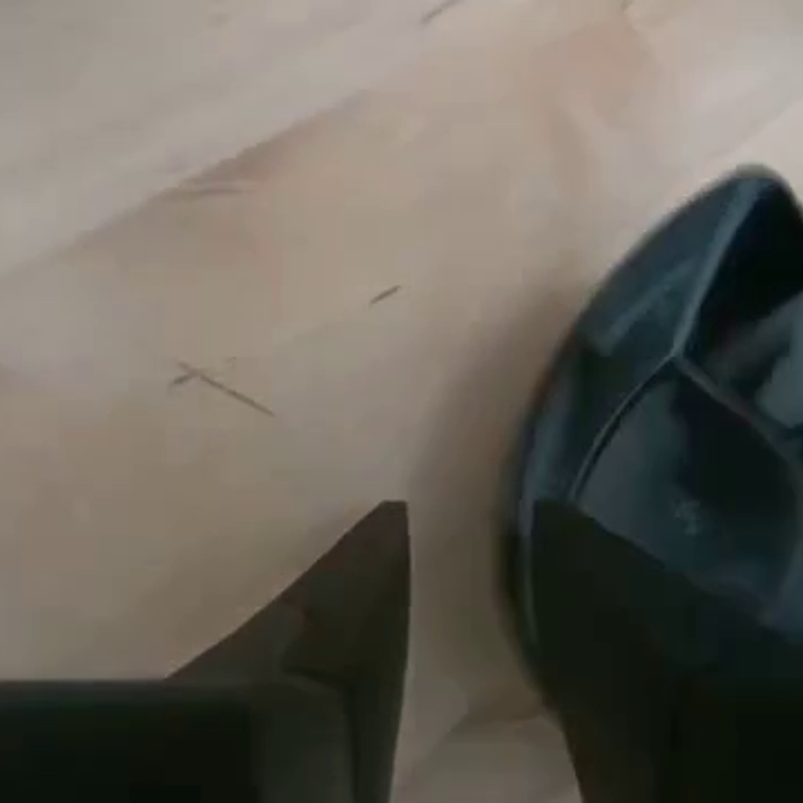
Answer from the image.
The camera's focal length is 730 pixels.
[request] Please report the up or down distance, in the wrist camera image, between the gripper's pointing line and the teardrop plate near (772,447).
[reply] up: 0.008 m
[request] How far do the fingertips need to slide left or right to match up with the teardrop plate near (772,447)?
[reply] right: 0.049 m
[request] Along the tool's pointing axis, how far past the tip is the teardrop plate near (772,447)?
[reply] 0.012 m
